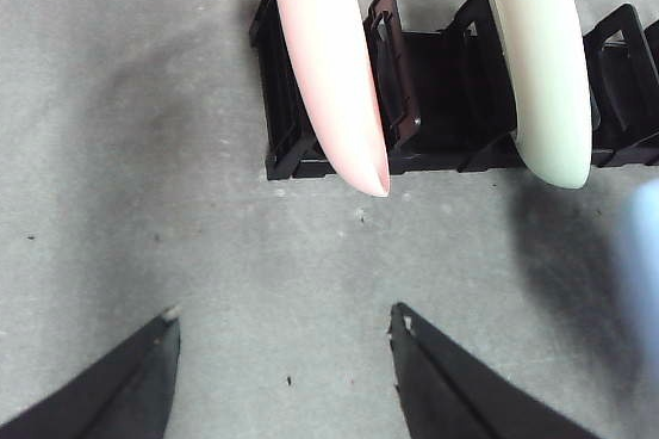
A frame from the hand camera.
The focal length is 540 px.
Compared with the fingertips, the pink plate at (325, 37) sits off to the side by 1.7 cm right.
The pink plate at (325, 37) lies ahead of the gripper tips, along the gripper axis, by 14.8 cm.
